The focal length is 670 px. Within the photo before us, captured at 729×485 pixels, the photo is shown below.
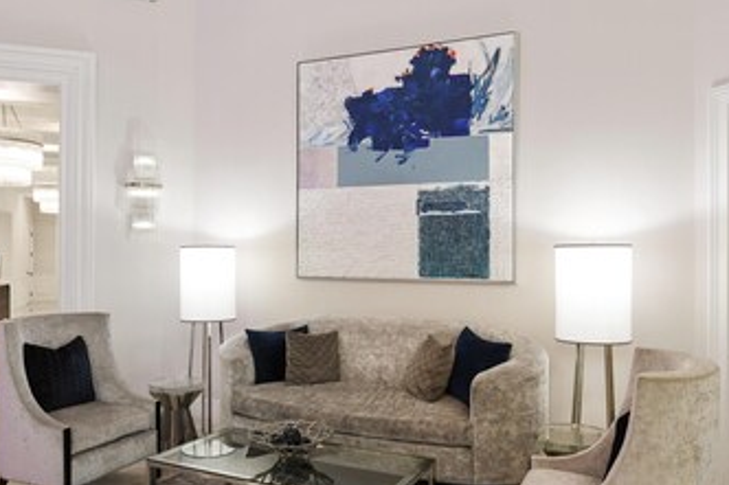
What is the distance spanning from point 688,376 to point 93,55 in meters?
4.65

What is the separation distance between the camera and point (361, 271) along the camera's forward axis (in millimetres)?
4712

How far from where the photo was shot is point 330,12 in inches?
193

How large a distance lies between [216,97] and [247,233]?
1125 millimetres

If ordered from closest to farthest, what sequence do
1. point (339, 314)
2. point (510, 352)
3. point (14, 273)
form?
point (510, 352), point (339, 314), point (14, 273)

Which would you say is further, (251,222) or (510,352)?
(251,222)

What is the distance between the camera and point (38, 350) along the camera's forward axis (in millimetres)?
3670

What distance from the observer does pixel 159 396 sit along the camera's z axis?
3.86 m

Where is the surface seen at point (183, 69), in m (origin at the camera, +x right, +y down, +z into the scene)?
(-1.46, -1.40, 5.36)

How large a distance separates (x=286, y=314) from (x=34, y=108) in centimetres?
450

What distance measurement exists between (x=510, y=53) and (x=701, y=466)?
289 cm

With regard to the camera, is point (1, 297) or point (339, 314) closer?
point (339, 314)

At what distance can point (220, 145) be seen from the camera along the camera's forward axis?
5272 millimetres

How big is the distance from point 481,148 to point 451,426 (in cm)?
181

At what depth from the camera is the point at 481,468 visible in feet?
11.4

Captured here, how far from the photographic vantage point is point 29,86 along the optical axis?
197 inches

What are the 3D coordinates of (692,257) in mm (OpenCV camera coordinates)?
(1830, 84, 3744)

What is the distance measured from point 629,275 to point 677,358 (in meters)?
1.12

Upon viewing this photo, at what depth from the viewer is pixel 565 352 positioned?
4123mm

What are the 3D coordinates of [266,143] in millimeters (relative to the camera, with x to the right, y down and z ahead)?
(-747, -756, 5091)

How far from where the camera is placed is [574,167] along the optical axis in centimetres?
410

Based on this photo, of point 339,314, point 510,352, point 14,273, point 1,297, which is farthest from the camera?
point 14,273

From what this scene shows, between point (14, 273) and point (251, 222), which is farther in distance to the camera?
point (14, 273)
